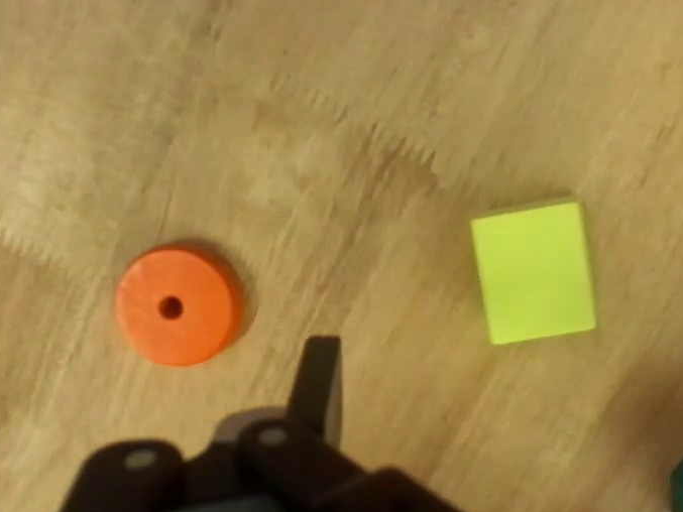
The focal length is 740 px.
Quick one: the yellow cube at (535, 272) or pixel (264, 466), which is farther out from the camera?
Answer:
yellow cube at (535, 272)
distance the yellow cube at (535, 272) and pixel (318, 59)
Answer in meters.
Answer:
0.089
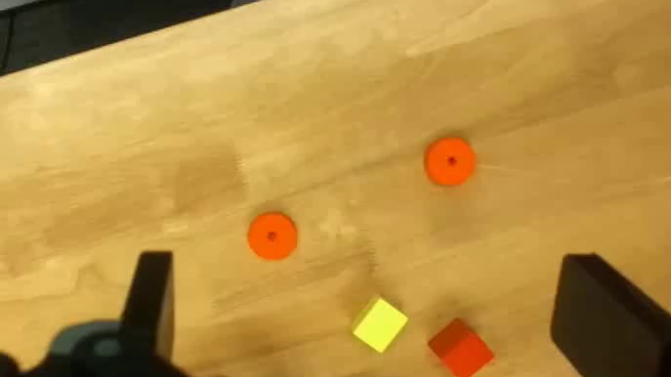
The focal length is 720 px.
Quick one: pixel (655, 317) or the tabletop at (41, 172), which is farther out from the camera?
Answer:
tabletop at (41, 172)
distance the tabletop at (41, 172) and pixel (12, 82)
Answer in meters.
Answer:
0.070
